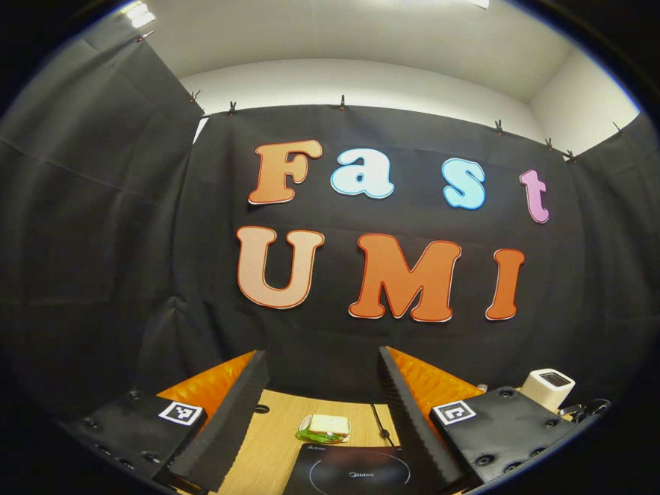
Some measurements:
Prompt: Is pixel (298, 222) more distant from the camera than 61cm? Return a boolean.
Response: True

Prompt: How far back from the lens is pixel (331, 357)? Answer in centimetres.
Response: It's about 75.0cm away.

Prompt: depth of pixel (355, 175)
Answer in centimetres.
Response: 80.1cm, roughly.

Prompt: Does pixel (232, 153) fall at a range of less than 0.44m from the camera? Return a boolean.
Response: False

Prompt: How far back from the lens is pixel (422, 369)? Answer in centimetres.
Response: Estimated at 11.0cm.

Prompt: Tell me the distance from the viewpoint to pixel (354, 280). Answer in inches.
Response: Around 29.4in.

